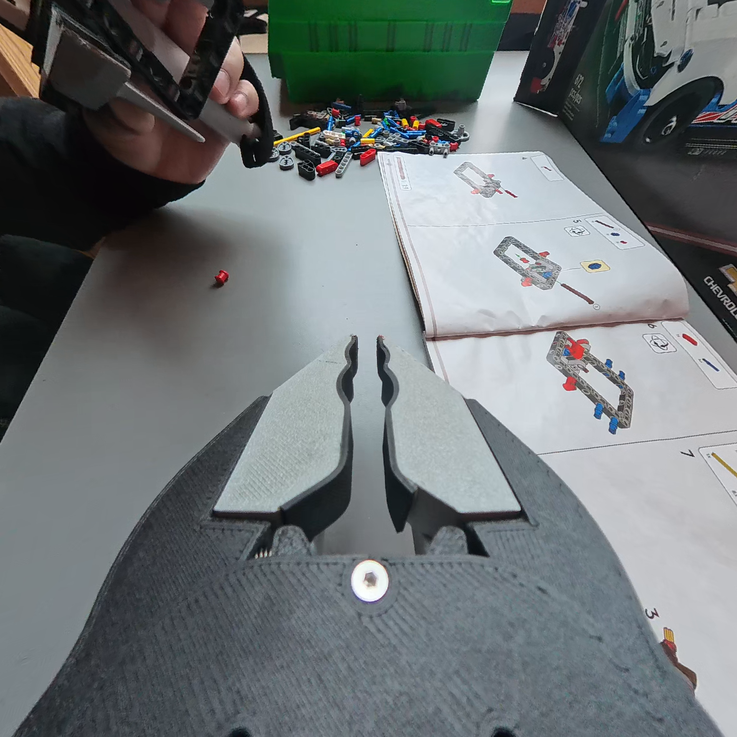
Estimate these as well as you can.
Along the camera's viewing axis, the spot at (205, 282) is 240 mm out.
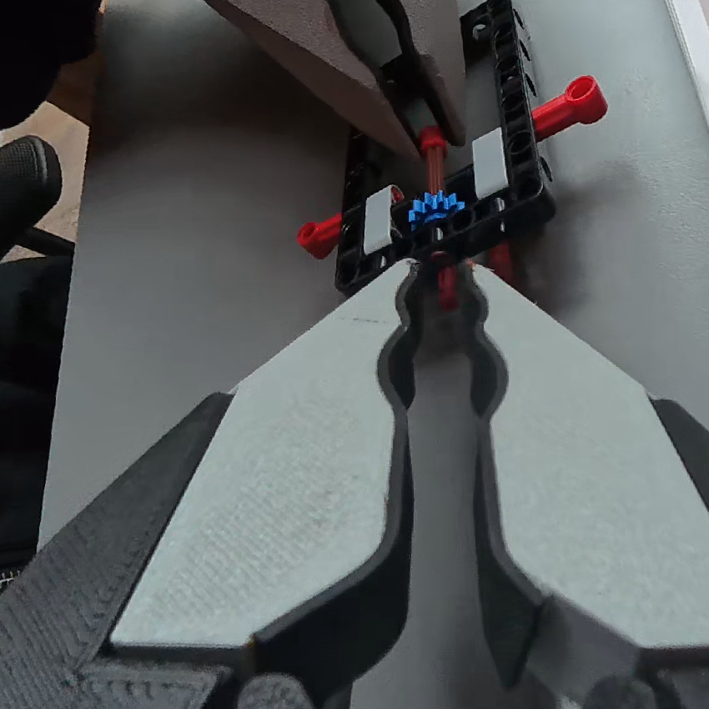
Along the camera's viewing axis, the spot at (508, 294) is 117 mm out.
